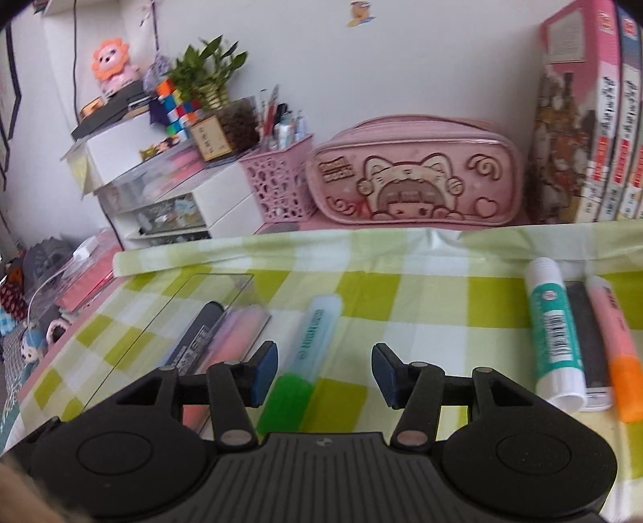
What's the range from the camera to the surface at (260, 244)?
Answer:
Looks like 0.304 metres.
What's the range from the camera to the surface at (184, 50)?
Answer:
Looks like 0.319 metres.
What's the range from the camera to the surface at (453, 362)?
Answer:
Looks like 0.170 metres.
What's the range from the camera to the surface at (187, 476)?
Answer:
Looks like 0.040 metres.
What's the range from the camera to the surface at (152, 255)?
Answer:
Looks like 0.347 metres.
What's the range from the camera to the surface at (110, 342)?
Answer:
Looks like 0.281 metres.
